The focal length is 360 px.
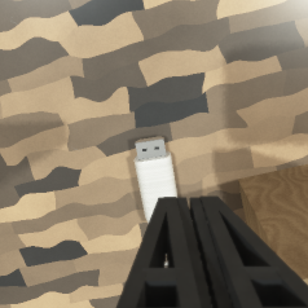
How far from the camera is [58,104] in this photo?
17.3 cm

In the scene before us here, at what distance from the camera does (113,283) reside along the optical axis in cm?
21.8

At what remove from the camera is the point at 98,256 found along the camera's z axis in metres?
0.210

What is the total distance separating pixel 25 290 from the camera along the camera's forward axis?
21.9cm

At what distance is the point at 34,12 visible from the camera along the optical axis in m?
0.155

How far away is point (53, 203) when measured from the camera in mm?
196
